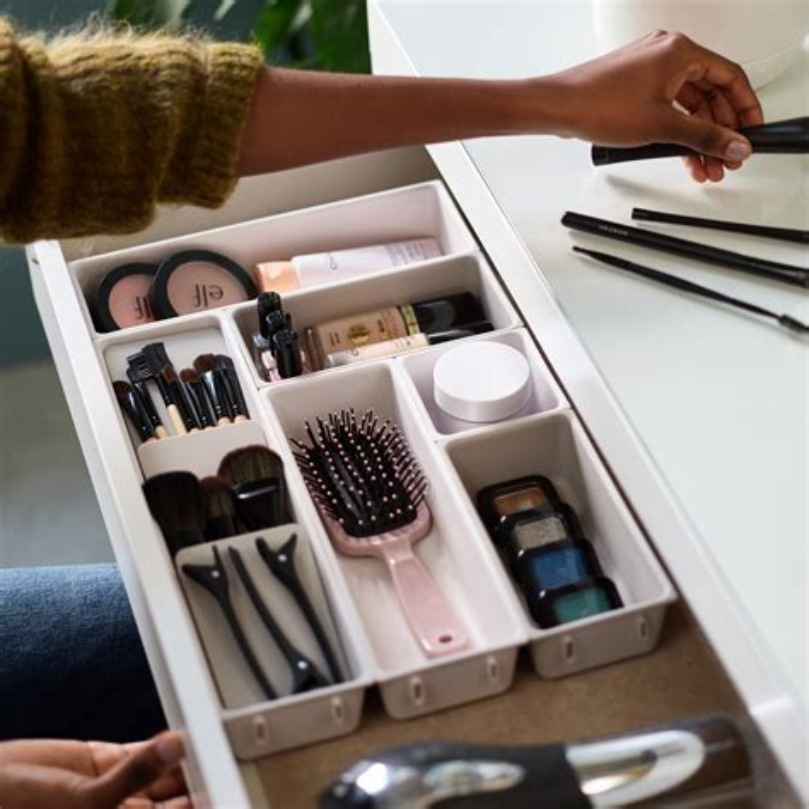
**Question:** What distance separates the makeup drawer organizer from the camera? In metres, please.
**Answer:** 1.50 m.

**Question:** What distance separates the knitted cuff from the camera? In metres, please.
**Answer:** 1.33 m.

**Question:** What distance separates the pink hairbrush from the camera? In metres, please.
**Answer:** 1.43 m.

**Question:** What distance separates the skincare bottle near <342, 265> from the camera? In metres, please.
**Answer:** 1.62 m.

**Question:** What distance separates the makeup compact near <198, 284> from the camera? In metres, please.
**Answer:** 1.61 m.

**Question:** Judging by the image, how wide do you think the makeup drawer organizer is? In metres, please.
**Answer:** 0.30 m.

